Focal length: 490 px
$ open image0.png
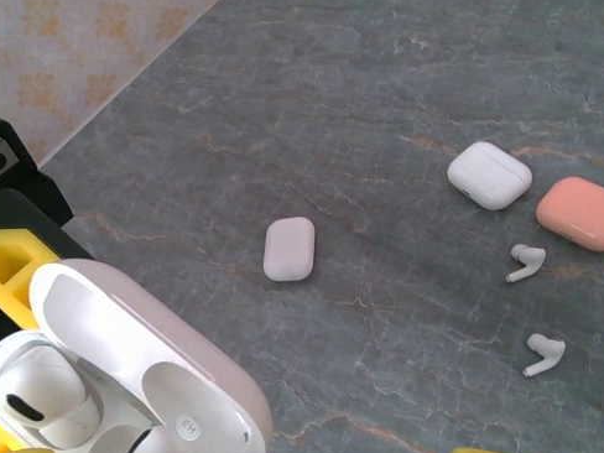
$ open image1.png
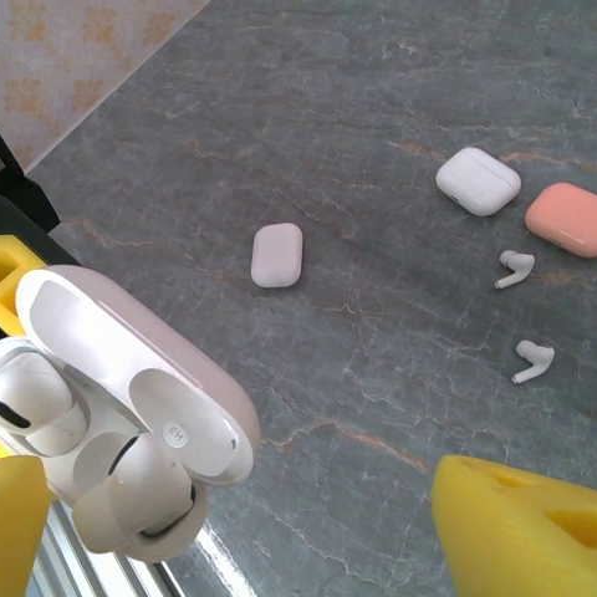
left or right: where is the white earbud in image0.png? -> left
